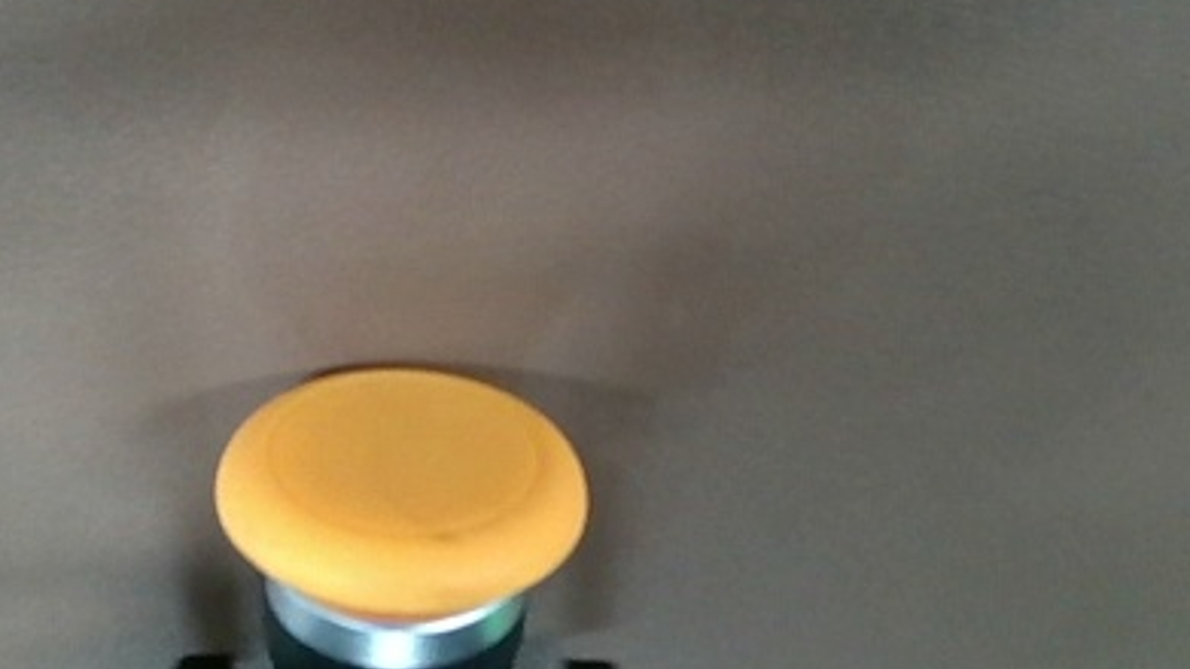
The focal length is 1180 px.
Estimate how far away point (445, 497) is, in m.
0.119
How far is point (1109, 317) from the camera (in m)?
0.142
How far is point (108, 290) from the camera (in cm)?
13.2
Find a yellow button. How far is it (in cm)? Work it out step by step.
Location: (397, 494)
Endpoints: (217, 494), (585, 494)
Span in the image = 585 - 217 = 368 px
True span ≈ 3.8 cm
Depth = focal length * true span / span in the image = 1180 * 3.8 / 368 = 12.2 cm
